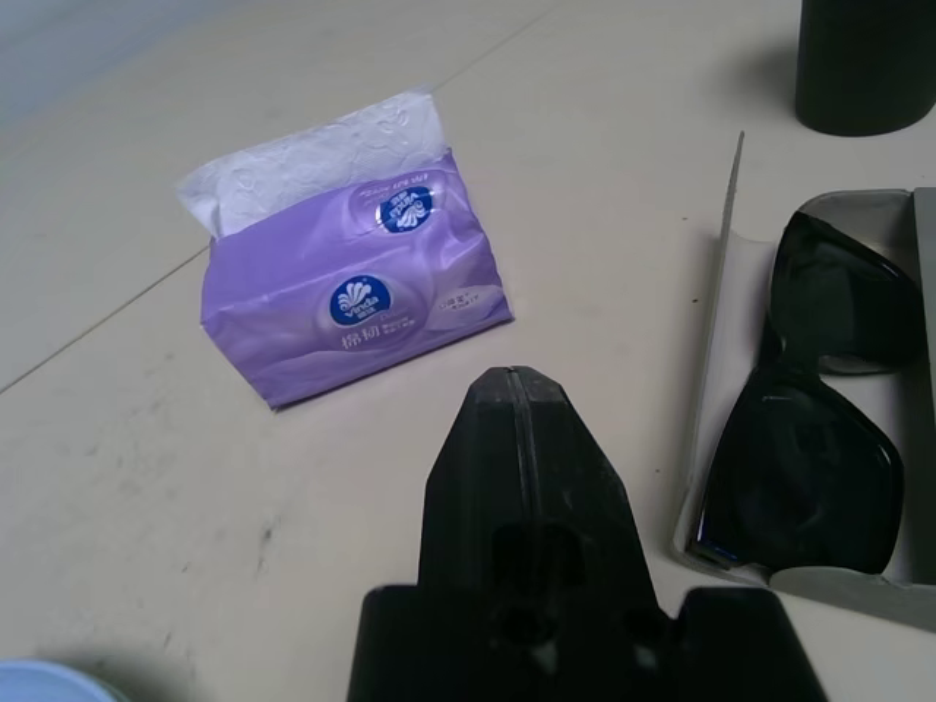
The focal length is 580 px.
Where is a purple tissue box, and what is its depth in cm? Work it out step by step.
Location: (366, 277)
Endpoints: (209, 336), (482, 231)
Size in pixels = √((482 - 209)² + (336 - 231)²) = 292 px
Actual size ≈ 11.5 cm
Depth = focal length · actual size / size in pixels = 580 · 11.5 / 292 = 22.8 cm
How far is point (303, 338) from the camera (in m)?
0.235
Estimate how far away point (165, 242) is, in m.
0.411
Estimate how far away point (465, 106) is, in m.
0.412
